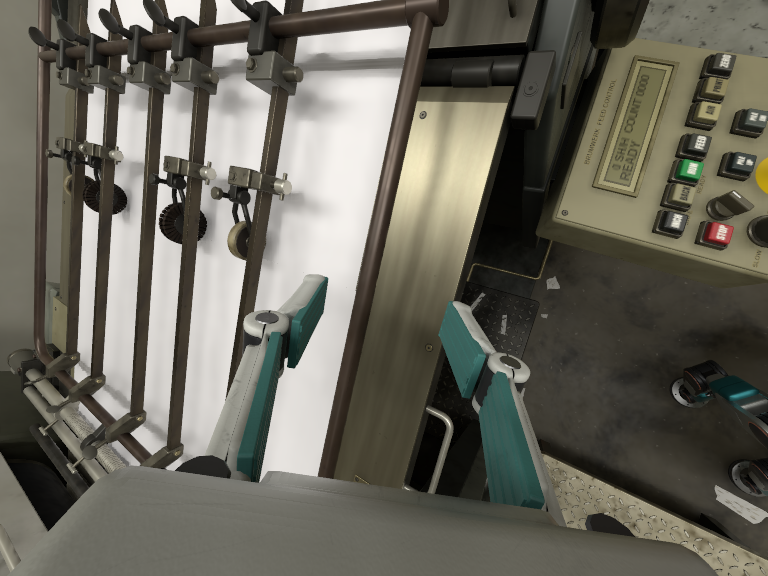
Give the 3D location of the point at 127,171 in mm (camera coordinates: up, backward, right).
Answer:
(211, -558, -465)

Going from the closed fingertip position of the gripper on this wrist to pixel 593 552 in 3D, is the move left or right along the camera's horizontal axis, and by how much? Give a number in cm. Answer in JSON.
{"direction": "right", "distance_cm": 3.1}

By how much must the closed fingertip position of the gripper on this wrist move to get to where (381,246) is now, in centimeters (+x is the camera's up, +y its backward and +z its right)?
(5.2, -8.6, -0.3)

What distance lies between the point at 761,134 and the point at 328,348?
0.543m

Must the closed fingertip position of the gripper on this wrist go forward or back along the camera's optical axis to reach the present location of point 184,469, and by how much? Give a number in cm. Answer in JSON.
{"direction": "back", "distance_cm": 12.2}

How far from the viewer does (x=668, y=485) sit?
99.7 cm

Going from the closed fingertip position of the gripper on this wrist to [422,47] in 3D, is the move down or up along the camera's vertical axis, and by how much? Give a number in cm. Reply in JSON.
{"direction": "up", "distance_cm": 19.7}

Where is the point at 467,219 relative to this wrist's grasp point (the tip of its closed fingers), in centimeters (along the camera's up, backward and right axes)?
(8.0, -10.8, 7.5)

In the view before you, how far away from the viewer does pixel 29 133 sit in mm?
1302

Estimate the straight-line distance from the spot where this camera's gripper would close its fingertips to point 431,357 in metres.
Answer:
0.149

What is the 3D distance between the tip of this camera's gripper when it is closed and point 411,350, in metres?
0.152

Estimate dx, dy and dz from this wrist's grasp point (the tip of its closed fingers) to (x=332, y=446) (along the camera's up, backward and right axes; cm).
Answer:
(-13.2, -11.8, -4.9)

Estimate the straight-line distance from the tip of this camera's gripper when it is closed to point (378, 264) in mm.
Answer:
97

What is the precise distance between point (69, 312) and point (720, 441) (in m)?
1.765

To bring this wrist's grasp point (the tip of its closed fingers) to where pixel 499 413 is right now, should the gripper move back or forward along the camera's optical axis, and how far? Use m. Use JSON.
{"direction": "back", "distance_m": 0.065}

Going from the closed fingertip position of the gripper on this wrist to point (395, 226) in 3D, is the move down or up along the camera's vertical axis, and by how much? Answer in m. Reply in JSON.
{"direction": "up", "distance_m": 0.080}

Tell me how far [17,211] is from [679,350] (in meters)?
2.669

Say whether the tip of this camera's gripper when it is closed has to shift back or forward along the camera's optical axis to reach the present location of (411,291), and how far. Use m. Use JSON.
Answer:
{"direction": "forward", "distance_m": 0.138}

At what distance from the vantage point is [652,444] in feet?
3.386

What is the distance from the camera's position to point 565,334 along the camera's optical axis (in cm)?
119.5
